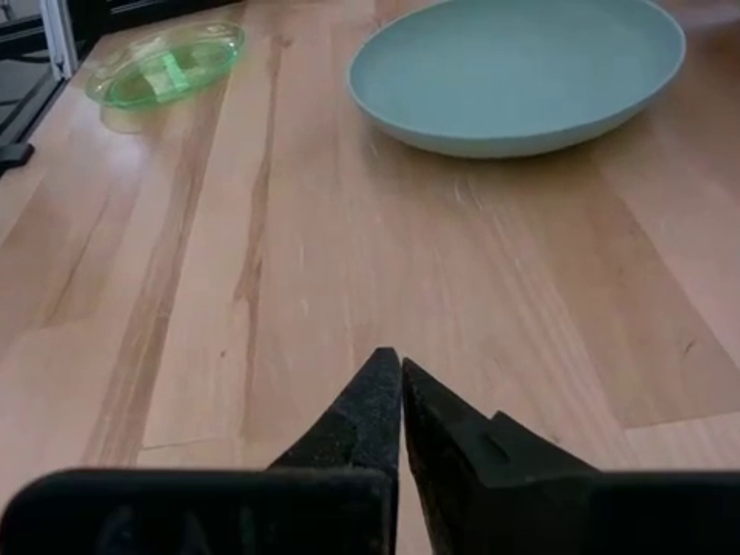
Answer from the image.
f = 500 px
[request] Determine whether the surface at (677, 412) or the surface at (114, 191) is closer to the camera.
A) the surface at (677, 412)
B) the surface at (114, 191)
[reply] A
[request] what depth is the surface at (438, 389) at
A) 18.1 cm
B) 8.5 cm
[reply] B
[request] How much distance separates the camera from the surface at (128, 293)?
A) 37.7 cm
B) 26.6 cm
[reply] B
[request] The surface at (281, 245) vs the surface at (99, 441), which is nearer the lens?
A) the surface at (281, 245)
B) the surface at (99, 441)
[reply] B
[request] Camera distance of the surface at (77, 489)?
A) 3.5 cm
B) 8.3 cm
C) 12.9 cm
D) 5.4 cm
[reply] A
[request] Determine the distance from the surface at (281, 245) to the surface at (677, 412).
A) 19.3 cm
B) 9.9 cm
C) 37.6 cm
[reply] A
